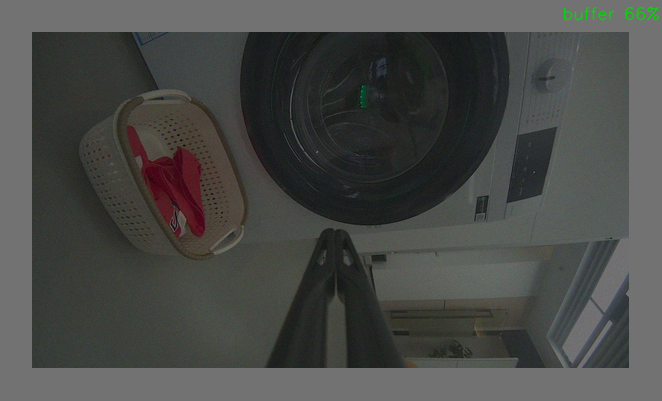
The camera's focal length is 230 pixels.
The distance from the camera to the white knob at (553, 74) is 39.9 centimetres.
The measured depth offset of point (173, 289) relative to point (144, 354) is 8.2 centimetres.
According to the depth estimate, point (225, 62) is 44.2 centimetres from the camera.
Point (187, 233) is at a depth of 45.0 centimetres.
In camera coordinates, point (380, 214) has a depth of 52.5 centimetres.
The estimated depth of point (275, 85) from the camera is 43.9 centimetres.
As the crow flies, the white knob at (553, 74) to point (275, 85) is 52.2 centimetres.
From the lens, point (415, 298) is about 410.0 centimetres away.
